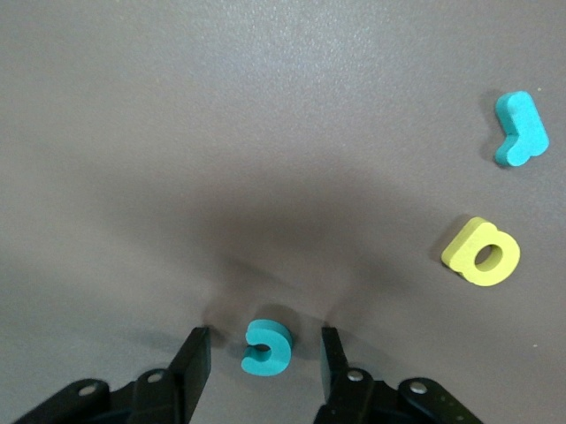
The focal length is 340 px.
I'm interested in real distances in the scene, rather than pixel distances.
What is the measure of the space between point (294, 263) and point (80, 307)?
3.85 inches

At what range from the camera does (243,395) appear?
0.16 metres

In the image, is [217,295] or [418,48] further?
[217,295]

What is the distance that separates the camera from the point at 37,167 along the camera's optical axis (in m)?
0.14

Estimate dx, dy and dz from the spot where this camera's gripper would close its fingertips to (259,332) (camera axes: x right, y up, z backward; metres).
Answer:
(-0.001, 0.012, 0.017)

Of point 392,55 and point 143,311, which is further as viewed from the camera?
point 143,311

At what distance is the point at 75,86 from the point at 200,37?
0.05 m

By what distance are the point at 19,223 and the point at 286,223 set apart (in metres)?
0.11

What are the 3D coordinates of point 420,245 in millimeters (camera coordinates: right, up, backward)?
(56, -12, -141)

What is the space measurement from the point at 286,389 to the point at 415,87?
142mm

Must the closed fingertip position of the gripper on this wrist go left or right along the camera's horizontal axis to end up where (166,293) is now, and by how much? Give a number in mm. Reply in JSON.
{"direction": "left", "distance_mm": 42}

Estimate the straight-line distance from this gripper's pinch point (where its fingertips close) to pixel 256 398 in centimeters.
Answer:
2.5

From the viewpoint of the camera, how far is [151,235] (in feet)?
0.47

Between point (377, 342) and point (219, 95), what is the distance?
124mm

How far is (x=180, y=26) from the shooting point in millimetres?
122

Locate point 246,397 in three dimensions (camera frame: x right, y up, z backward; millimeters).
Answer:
(-19, -87, -163)

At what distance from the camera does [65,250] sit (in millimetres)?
145

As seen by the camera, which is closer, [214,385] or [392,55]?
[392,55]

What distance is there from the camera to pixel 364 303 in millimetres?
148

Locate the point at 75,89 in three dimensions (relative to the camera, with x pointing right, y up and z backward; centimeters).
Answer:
(-7.9, 4.8, -12.8)

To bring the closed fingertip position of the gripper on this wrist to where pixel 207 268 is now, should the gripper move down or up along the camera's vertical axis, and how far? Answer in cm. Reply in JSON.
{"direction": "up", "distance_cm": 4.0}

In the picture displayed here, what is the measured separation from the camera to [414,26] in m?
0.12

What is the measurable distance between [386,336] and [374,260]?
38 mm

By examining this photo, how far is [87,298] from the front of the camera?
15.1 centimetres

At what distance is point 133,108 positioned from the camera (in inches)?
5.10
